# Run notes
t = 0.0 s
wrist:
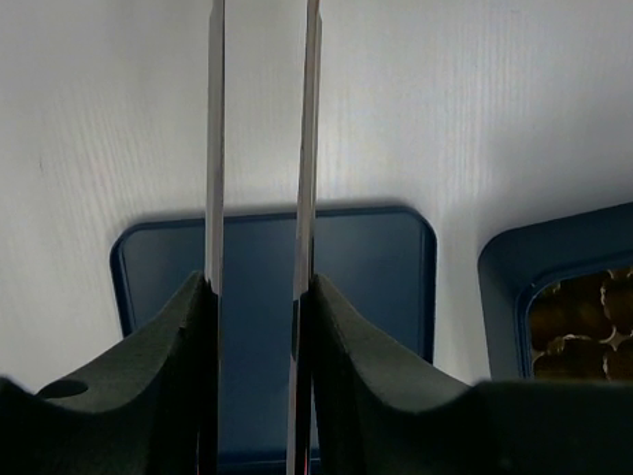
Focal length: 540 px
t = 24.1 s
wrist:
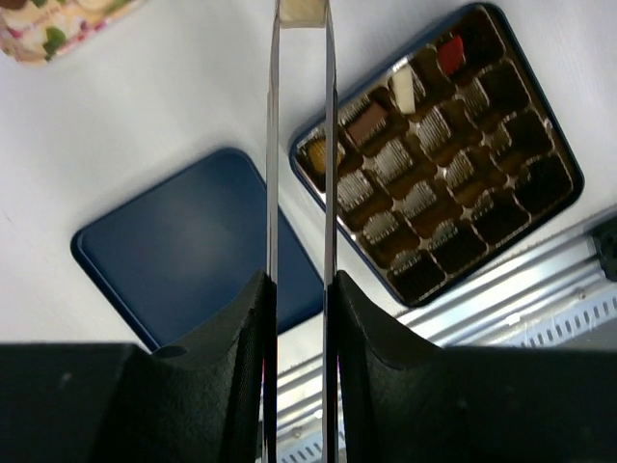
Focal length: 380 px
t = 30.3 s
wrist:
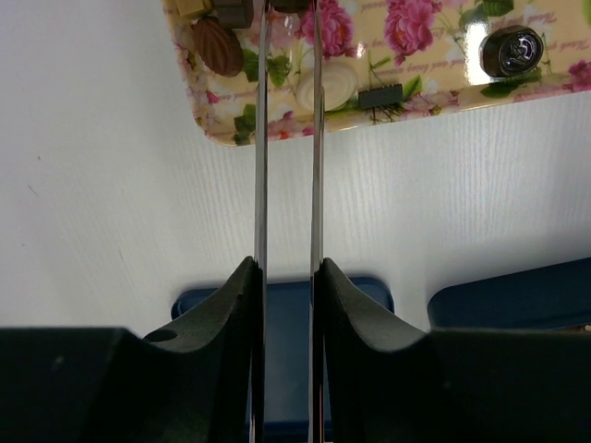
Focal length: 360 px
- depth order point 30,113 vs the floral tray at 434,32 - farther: Point 30,113.
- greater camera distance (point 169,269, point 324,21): Point 169,269.
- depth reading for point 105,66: 0.234 m.
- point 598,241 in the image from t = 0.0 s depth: 0.284 m.
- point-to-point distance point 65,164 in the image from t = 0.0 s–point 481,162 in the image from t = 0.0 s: 0.229 m.
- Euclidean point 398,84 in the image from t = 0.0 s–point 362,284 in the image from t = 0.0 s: 0.116 m.
